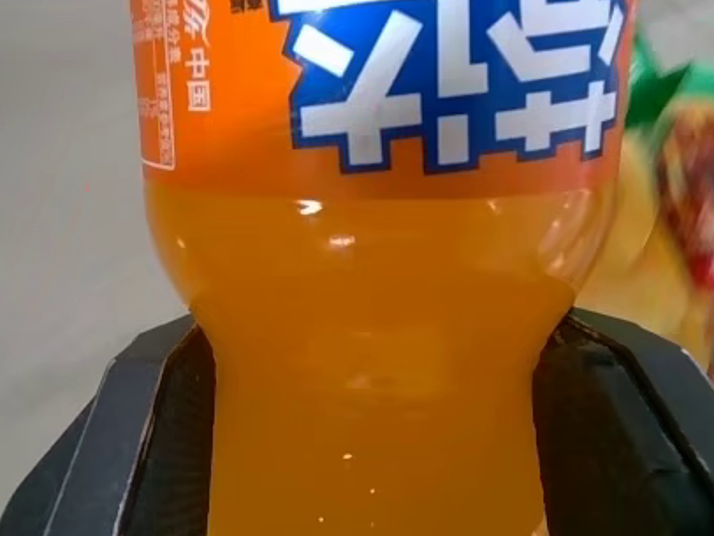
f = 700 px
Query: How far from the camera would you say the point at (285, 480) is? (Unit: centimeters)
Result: 8.7
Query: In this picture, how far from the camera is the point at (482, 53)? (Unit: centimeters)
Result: 6.7
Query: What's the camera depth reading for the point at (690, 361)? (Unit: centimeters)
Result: 7.7
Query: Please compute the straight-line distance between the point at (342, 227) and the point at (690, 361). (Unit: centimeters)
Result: 4.1
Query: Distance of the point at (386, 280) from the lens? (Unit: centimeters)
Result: 7.2
